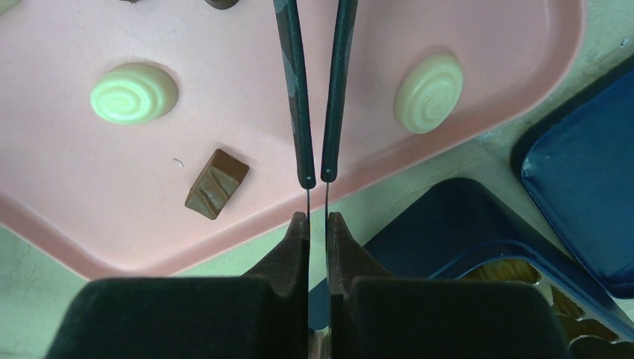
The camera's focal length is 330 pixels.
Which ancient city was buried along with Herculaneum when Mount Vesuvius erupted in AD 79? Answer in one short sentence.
The city of Pompeii was buried in that eruption.

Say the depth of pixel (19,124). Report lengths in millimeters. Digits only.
162

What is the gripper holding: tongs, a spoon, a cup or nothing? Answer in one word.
Tongs

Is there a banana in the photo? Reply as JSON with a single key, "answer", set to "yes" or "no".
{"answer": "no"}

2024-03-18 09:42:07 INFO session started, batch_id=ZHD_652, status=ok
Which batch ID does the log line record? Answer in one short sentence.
The batch ID is ZHD_652.

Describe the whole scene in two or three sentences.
A pink tray with rounded corners holds a few sweet-looking pieces, including pale oval ones with swirled tops and a brown rectangular one. A dark gripper with two long, thin tips reaches in from the edge of the picture. Dark blue containers sit beside the tray on a pale surface.

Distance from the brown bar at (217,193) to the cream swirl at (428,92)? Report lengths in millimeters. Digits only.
116

